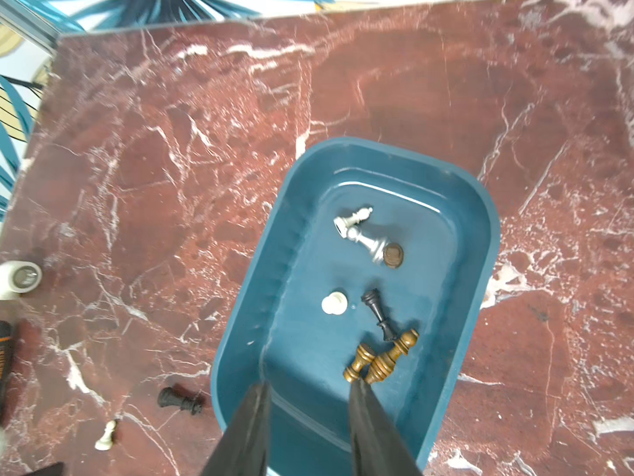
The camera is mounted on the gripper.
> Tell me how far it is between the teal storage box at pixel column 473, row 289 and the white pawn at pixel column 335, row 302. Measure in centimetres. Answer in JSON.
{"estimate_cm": 11.4}
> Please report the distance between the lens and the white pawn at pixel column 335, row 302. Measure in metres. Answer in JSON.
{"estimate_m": 0.274}
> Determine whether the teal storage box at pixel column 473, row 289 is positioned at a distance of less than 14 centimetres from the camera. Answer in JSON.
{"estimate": false}
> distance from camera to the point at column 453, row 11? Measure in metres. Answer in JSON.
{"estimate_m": 0.301}
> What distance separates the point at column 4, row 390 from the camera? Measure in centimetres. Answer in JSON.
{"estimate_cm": 37.7}
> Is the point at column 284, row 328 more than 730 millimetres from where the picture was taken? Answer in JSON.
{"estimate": false}
